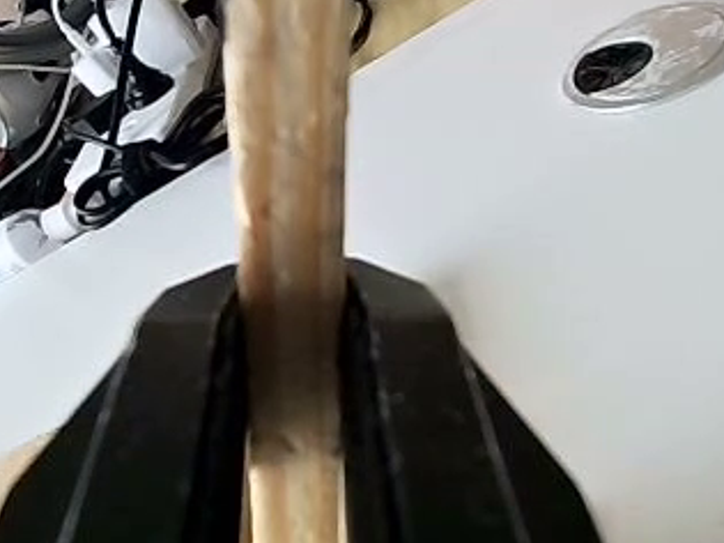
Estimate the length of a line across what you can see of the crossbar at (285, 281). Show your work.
Physical size ~ 1.3 cm
Edge pixels: (238, 283), (346, 279)
Size in pixels = sqrt((346 - 238)**2 + (283 - 279)**2) = 108 px
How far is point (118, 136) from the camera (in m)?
0.465
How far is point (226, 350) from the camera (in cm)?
7.8
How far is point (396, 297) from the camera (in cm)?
8.6
